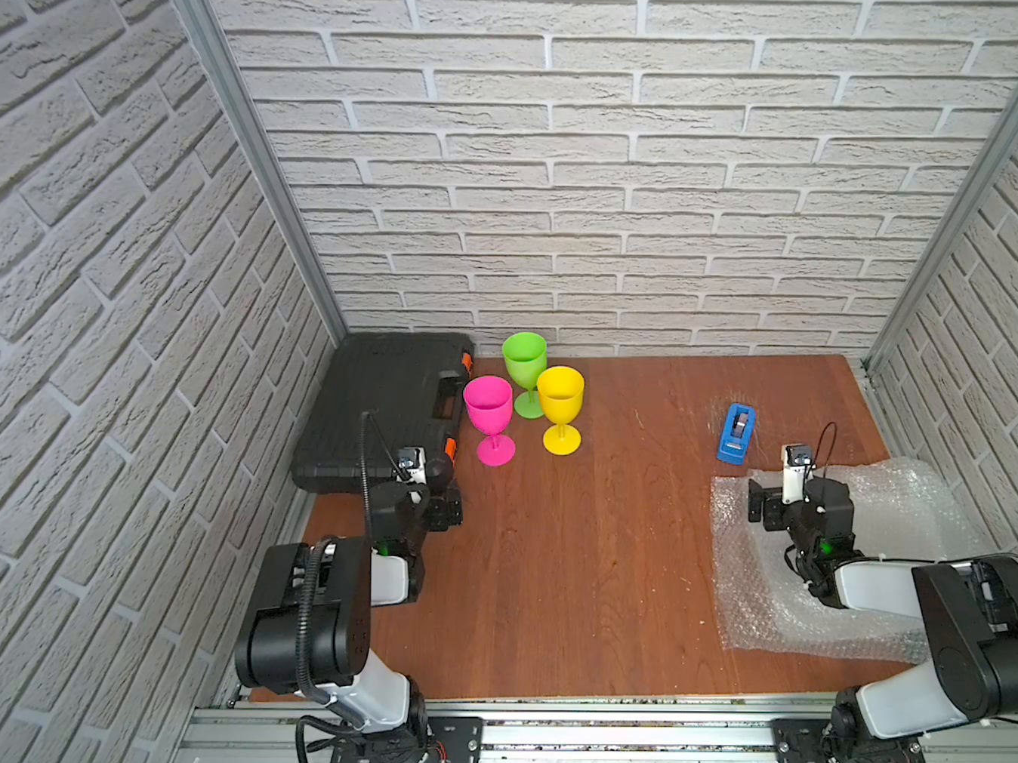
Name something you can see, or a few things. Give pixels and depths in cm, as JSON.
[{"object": "yellow plastic wine glass", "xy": [561, 387], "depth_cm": 100.1}, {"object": "green plastic wine glass", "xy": [525, 353], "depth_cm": 104.9}, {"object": "black plastic tool case", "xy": [364, 367], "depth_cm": 111.5}, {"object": "pink plastic wine glass", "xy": [490, 404], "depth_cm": 94.1}]
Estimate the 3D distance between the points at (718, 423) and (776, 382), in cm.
20.0
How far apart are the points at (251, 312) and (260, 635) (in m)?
0.620
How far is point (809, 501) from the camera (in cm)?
74.5
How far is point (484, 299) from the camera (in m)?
1.147
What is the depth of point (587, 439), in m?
1.095
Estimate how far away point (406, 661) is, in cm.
83.4
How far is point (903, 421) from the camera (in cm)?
117.0
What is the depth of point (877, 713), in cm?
63.0
